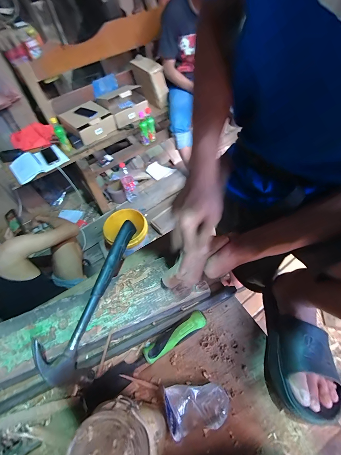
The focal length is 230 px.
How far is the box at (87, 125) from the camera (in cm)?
149.6
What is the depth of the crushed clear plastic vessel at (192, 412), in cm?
34.7
